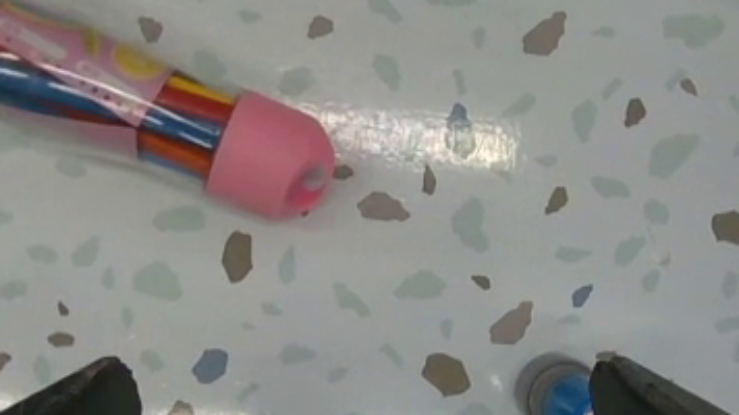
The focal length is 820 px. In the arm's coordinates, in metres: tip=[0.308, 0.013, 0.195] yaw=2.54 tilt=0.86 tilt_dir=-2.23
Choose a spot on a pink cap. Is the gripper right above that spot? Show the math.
Pink cap: pixel (272, 167)
Spot straight below the gripper: (335, 308)
Gap right in the picture ~ -0.023 m
Gap up in the picture ~ 0.052 m
Picture right, in the arm's axes = (cos(yaw), sin(yaw)) = (cos(2.54), sin(2.54)) = (-0.824, 0.566)
Picture up, in the arm's axes = (-sin(yaw), cos(yaw)) = (-0.566, -0.824)
Move = gap right * picture right + gap up * picture up = -0.023 * (-0.824, 0.566) + 0.052 * (-0.566, -0.824) = (-0.010, -0.056) m
Target = tip + move = (0.308, 0.013) + (-0.010, -0.056) = (0.298, -0.043) m
Distance to move = sqrt((-0.010)**2 + (-0.056)**2) = 0.057 m
Lined up (within 0.02 m)? 0.057 >= 0.02, so no
